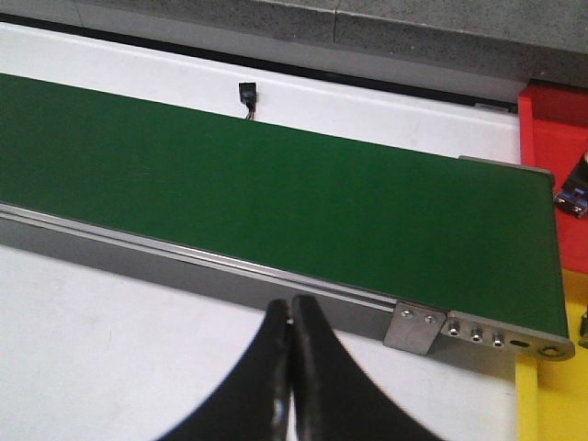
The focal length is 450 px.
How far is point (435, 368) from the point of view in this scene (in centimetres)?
34.4

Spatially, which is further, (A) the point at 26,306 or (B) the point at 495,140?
(B) the point at 495,140

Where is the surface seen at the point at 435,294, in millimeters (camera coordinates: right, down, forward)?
(97, 57, 307)

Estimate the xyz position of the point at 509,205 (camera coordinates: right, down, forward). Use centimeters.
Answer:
(17.1, -0.3, 35.7)

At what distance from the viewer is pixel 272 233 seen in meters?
0.338

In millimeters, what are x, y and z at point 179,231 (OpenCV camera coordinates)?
(-84, 16, 339)

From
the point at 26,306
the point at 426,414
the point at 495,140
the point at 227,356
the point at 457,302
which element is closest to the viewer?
the point at 457,302

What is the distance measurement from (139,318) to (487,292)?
266mm

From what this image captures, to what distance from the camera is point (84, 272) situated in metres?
0.398

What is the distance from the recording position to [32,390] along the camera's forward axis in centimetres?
33.4

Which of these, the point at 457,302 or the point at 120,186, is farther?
the point at 120,186

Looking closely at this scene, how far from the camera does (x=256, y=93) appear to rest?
55.7cm

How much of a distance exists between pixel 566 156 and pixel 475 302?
0.283m

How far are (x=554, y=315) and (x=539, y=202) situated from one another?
99 mm

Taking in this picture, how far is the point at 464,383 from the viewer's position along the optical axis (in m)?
0.337

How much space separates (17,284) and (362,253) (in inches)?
11.58

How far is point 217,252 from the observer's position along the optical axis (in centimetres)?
32.8

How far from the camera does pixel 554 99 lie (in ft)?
1.655

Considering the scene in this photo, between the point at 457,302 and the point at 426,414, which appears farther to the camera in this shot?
the point at 426,414

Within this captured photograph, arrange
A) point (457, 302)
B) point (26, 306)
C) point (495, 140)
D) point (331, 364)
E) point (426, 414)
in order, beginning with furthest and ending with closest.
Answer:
point (495, 140), point (26, 306), point (426, 414), point (457, 302), point (331, 364)

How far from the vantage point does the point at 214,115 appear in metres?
0.422

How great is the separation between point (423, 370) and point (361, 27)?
35.8 centimetres

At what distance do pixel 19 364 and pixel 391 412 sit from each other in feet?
1.204
